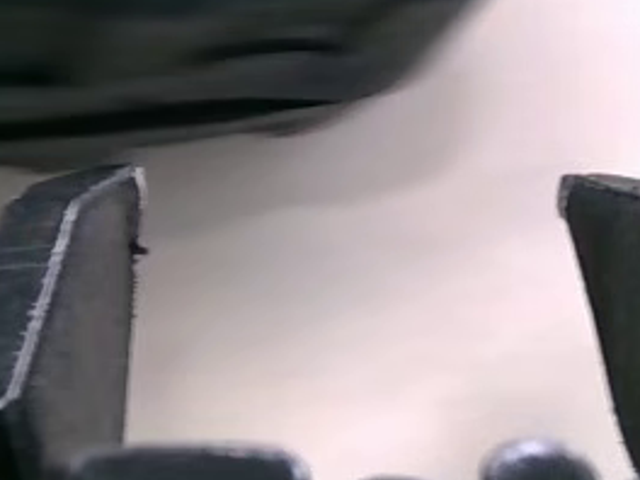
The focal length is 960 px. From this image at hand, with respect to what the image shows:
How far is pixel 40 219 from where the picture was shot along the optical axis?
3.11 inches

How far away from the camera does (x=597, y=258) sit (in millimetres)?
100

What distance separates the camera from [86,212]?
81 millimetres

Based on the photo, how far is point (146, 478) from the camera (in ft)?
0.193

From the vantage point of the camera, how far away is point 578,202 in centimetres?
10.3

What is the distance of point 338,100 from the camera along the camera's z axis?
0.142 metres

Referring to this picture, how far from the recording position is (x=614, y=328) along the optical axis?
9.6cm
